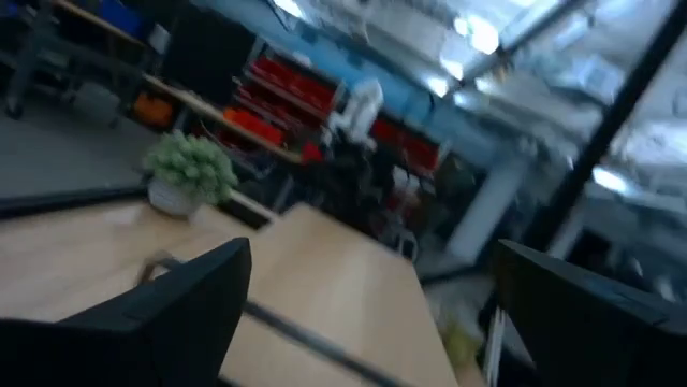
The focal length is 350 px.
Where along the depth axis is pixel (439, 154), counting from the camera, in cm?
410.6 centimeters
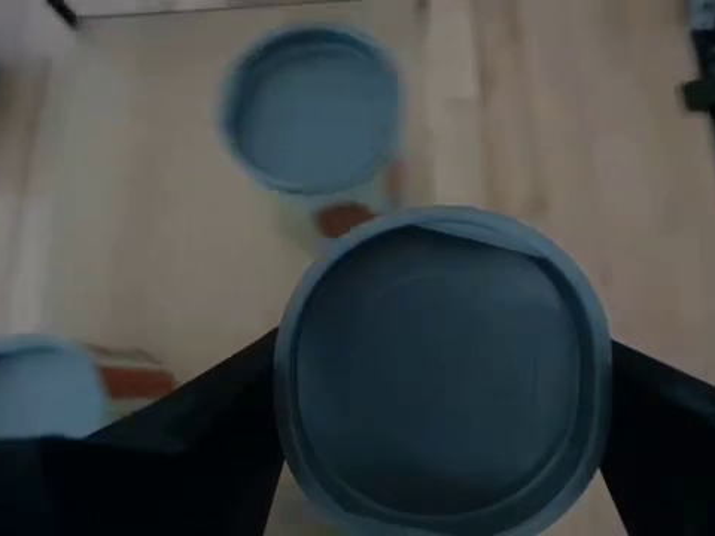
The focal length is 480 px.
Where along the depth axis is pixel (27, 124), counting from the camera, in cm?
45.0 centimeters
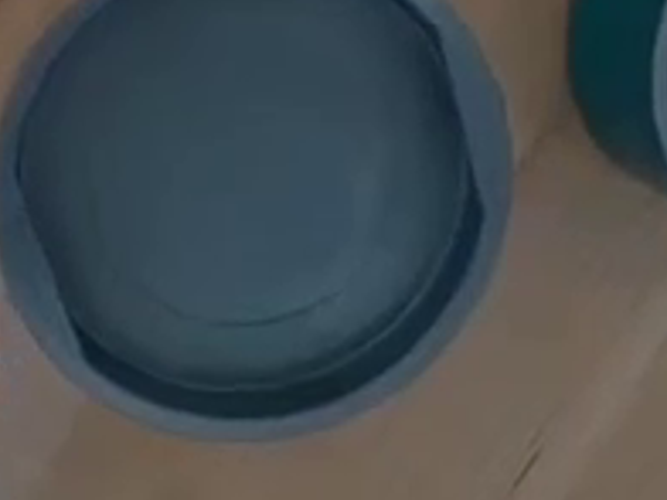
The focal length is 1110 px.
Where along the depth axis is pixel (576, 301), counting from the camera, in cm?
21.7 centimeters
